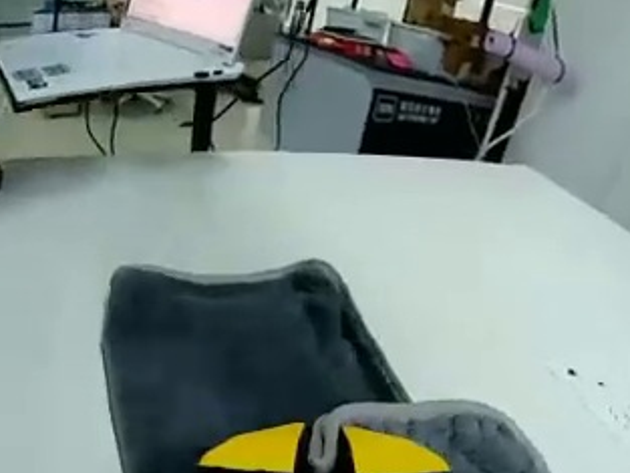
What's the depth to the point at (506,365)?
around 12.5 inches
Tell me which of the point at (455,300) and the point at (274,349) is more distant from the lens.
the point at (455,300)
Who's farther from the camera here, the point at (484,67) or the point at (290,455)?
the point at (484,67)
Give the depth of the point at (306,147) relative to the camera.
around 98.2 inches
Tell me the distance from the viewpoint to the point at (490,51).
around 73.2 inches
